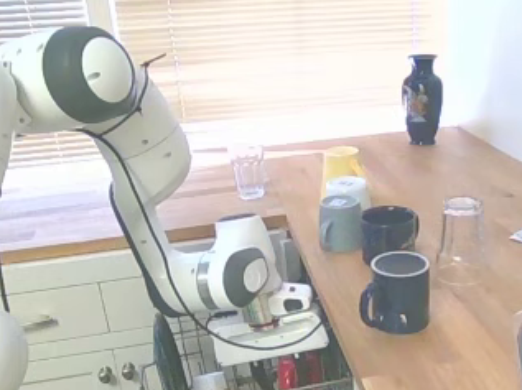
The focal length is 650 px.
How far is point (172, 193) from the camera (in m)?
0.842
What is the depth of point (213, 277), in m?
0.951
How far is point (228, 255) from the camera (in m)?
0.960
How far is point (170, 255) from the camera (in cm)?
98.0
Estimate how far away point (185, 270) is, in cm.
96.8
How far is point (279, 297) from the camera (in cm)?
106.0
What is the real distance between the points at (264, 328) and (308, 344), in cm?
8.1
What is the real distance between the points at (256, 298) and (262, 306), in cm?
8.8
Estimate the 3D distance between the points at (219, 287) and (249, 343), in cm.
18.9
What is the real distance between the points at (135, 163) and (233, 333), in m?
0.395
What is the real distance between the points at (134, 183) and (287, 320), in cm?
36.8
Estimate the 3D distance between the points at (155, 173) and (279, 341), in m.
0.406
